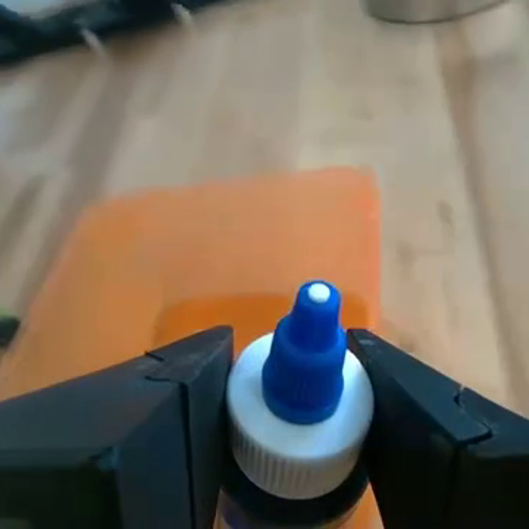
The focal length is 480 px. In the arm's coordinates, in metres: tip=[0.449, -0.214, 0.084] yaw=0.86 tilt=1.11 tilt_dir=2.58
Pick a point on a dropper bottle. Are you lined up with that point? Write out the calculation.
Dropper bottle: at (307, 393)
Where the gripper would land if it went straight down: (348, 475)
Error right in the image ≈ 0.005 m (measured in the arm's xy plane; from this camera angle, the point appears left of the landing spot)
Error up in the image ≈ -0.023 m (measured in the arm's xy plane; from this camera angle, the point appears above the landing spot)
Image right, in the arm's axes = (cos(yaw), sin(yaw)) = (cos(0.86), sin(0.86)) = (0.652, 0.758)
Image up, in the arm's axes = (-sin(yaw), cos(yaw)) = (-0.758, 0.652)
Move = error right × image right + error up × image up = 0.005 × (0.652, 0.758) + (-0.023) × (-0.758, 0.652) = (0.021, -0.011) m
New position = tip + move = (0.449, -0.214) + (0.021, -0.011) = (0.470, -0.225) m
Distance to move = √(0.021² + (-0.011)²) = 0.024 m
Lined up (within 0.02 m)? 0.024 ≥ 0.02, so no
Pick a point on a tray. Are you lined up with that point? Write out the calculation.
Tray: at (199, 265)
Where the gripper would land if it went straight down: (348, 475)
Error right in the image ≈ -0.065 m
Error up in the image ≈ 0.115 m
Image right, in the arm's axes = (cos(yaw), sin(yaw)) = (cos(0.86), sin(0.86)) = (0.652, 0.758)
Image up, in the arm's axes = (-sin(yaw), cos(yaw)) = (-0.758, 0.652)
Move = error right × image right + error up × image up = -0.065 × (0.652, 0.758) + 0.115 × (-0.758, 0.652) = (-0.130, 0.026) m
New position = tip + move = (0.449, -0.214) + (-0.130, 0.026) = (0.319, -0.188) m
Distance to move = √((-0.130)² + 0.026²) = 0.133 m
Lined up (within 0.02 m)? 0.133 ≥ 0.02, so no
